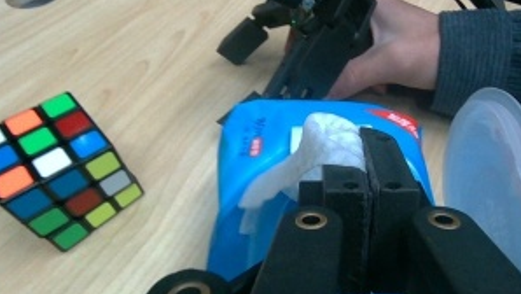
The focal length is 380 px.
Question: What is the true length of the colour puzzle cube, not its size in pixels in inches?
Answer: around 3.0 inches

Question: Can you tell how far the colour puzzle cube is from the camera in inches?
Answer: around 7.6 inches

